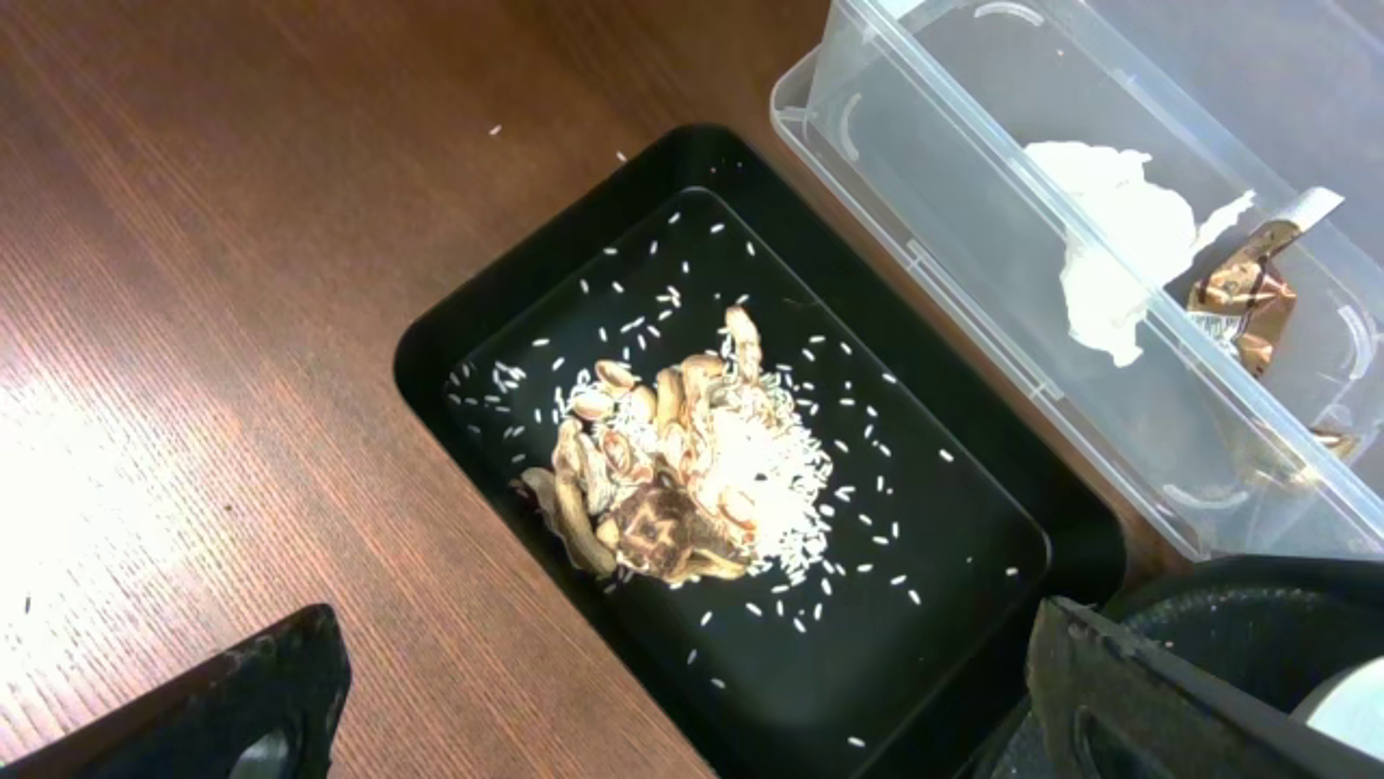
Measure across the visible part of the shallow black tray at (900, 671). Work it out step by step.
Real size ~ 28.8 cm
Edge pixels: (526, 243), (993, 724)
Size in pixels = sqrt((993 - 526)**2 + (724 - 243)**2) = 670 px
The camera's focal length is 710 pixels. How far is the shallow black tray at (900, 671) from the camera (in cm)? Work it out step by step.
Depth = focal length * real size / size in pixels = 710 * 28.8 / 670 = 30.5 cm
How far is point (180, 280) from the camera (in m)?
0.33
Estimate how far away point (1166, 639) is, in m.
0.32
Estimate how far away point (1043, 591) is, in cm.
31.6
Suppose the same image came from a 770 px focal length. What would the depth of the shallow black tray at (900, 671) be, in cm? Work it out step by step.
Depth = focal length * real size / size in pixels = 770 * 28.8 / 670 = 33.1 cm
